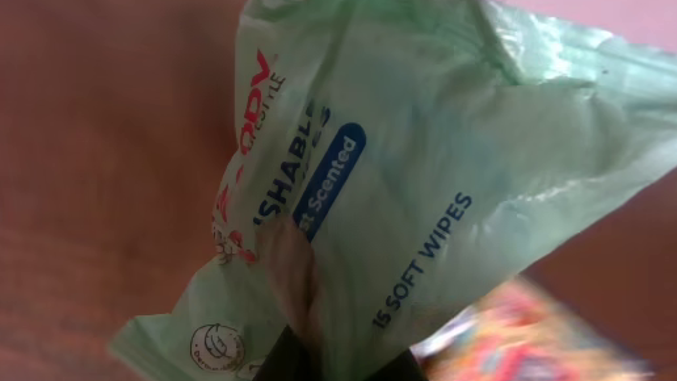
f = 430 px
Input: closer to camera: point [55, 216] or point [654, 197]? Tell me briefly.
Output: Point [55, 216].
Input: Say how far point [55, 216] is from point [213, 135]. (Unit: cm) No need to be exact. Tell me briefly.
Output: Looks like 10 cm.
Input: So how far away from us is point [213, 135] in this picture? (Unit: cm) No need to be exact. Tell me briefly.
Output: Depth: 29 cm.
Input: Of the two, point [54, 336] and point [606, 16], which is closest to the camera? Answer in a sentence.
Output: Point [54, 336] sits closer.
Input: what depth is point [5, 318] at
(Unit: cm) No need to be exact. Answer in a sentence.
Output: It's about 21 cm away.
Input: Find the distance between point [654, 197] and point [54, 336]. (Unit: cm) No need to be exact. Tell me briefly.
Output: Best guess: 59 cm.
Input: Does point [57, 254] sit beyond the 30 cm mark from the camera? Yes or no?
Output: No.
